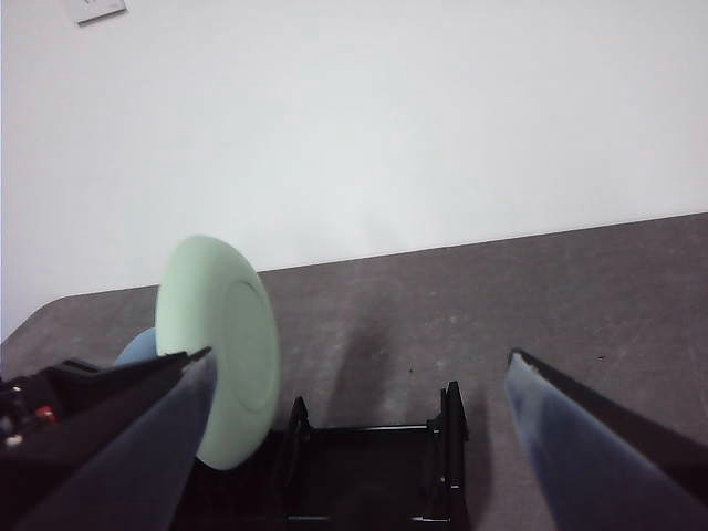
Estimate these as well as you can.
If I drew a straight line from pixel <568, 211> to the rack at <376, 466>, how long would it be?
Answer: About 51.3 centimeters.
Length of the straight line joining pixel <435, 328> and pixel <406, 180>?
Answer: Roughly 25.5 centimeters.
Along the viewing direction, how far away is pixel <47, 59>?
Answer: Roughly 77.3 centimeters from the viewpoint.
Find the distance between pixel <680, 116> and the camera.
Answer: Around 70.8 centimeters.
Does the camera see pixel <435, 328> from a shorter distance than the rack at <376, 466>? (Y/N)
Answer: N.
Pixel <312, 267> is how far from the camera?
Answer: I'd estimate 90.6 centimeters.
